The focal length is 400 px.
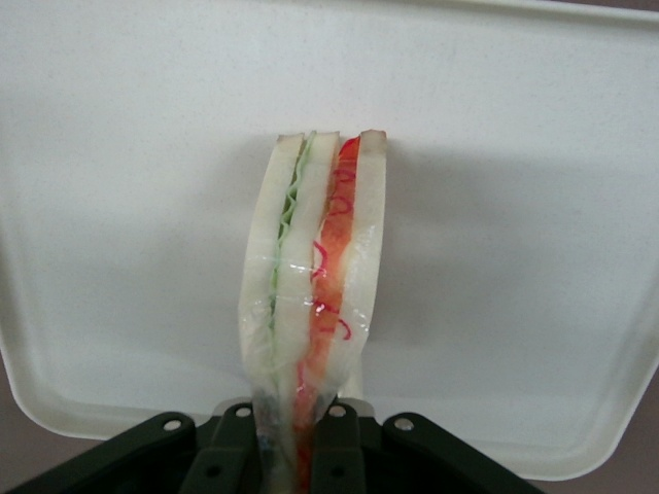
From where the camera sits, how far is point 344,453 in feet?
0.301

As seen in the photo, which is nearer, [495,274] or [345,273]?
[345,273]

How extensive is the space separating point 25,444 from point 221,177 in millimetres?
246

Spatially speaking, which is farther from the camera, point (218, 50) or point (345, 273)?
point (218, 50)

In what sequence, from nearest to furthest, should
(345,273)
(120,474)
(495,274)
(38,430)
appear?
(120,474)
(345,273)
(495,274)
(38,430)

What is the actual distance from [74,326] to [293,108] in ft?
0.608

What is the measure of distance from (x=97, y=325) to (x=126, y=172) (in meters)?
0.099

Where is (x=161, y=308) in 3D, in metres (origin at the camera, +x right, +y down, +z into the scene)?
(-0.100, 0.033, 0.233)

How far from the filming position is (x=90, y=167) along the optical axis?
202 mm

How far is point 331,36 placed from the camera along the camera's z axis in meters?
0.176

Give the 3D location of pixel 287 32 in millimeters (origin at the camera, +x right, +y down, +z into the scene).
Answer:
(-20, -98, 176)

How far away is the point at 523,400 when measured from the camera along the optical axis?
9.81 inches

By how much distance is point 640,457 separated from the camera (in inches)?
10.36

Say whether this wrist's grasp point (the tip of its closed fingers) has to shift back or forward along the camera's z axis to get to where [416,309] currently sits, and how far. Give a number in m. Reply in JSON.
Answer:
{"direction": "forward", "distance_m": 0.063}

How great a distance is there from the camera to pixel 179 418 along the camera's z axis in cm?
11.2

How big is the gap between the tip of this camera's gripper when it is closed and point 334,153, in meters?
0.095

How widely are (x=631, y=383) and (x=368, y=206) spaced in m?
0.215

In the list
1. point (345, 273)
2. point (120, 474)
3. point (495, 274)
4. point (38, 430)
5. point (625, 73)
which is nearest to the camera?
point (120, 474)

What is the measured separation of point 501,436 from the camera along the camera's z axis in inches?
10.28

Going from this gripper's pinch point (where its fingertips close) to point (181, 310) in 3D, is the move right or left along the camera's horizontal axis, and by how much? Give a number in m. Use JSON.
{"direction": "left", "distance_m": 0.076}

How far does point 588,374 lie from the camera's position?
240 millimetres

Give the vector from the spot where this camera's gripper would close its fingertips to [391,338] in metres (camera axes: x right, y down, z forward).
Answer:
(0.047, -0.002, 0.071)

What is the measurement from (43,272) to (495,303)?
0.842 feet

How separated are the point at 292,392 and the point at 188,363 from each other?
0.149m

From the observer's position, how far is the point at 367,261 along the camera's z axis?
134 mm

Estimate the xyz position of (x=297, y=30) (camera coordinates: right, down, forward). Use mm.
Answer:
(-16, -98, 176)
